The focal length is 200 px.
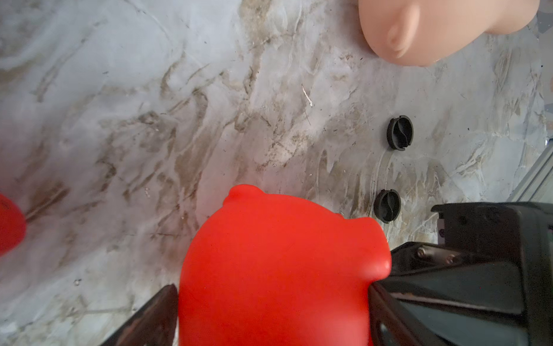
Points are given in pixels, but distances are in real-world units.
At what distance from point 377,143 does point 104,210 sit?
242 mm

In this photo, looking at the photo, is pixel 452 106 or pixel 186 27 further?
pixel 452 106

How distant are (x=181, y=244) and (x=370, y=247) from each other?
0.12m

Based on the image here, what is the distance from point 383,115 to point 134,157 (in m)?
0.23

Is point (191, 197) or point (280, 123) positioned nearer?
point (191, 197)

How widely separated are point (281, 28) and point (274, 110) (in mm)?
61

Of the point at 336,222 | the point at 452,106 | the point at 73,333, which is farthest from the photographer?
the point at 452,106

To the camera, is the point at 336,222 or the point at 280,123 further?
the point at 280,123

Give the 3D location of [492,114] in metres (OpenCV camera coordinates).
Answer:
(0.329, -0.084, 0.314)

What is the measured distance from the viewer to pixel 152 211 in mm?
133

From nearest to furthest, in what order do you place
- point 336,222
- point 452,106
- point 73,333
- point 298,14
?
point 336,222, point 73,333, point 298,14, point 452,106

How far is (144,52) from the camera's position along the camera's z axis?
0.420ft

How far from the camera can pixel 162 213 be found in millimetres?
136

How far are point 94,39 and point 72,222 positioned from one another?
102 millimetres

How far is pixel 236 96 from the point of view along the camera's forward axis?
0.15m

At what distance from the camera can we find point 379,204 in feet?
0.71

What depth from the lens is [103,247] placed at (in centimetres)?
12.3

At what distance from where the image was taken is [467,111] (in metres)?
0.28

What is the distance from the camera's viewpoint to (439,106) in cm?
25.8

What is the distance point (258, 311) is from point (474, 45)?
15.92 inches

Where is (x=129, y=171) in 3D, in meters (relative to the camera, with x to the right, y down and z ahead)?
(-0.095, -0.001, 0.127)

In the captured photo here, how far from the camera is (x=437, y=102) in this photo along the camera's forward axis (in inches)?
10.10

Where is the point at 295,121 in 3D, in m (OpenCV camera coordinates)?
(0.017, -0.041, 0.175)
